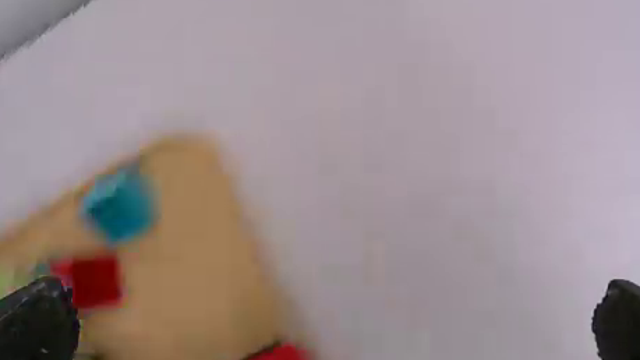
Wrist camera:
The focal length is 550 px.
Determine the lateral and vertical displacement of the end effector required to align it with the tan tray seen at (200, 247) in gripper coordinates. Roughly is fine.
You'd move 8 centimeters left and 14 centimeters down.
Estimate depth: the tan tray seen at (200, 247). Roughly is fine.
I'd say 33 centimeters.
